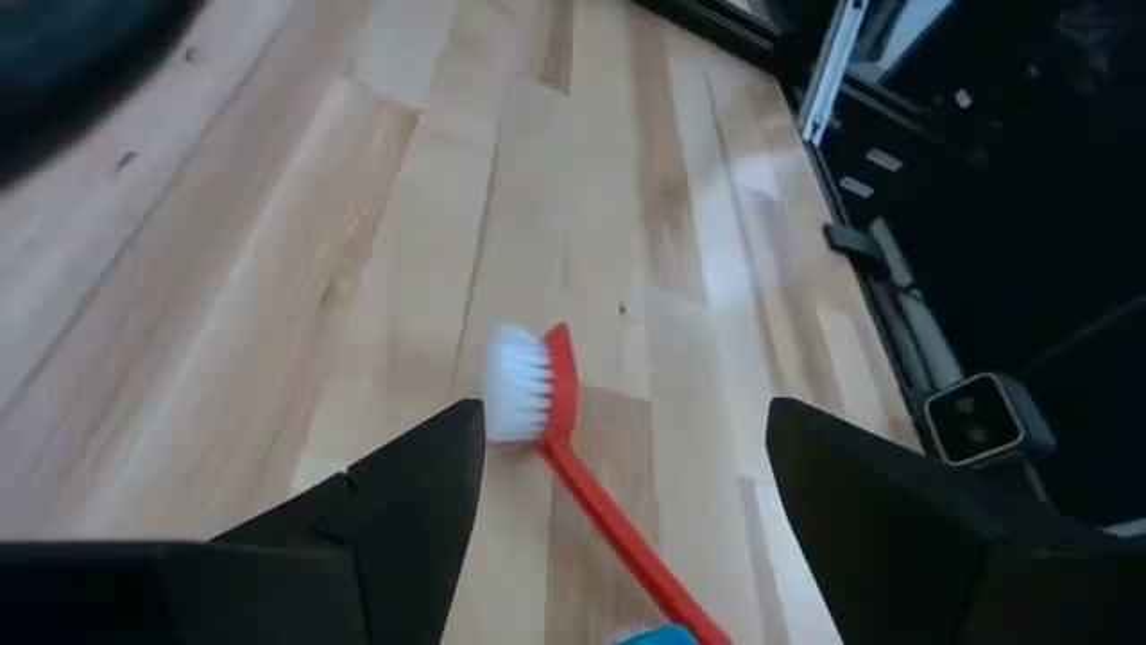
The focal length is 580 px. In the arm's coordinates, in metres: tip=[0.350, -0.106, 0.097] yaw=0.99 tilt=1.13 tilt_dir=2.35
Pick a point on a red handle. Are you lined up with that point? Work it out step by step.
Red handle: at (683, 610)
Going straight down, the gripper lands at: (473, 600)
Offset right in the picture ≈ 0.067 m
Offset up in the picture ≈ 0.000 m
Picture right, in the arm's axes = (cos(yaw), sin(yaw)) = (cos(0.99), sin(0.99)) = (0.549, 0.836)
Picture up, in the arm's axes = (-sin(yaw), cos(yaw)) = (-0.836, 0.549)
Move = offset right × picture right + offset up × picture up = 0.067 × (0.549, 0.836) + 0.000 × (-0.836, 0.549) = (0.037, 0.056) m
New position = tip + move = (0.350, -0.106) + (0.037, 0.056) = (0.387, -0.050) m
Distance to move = √(0.037² + 0.056²) = 0.067 m
Lined up (within 0.02 m)? 0.067 ≥ 0.02, so no
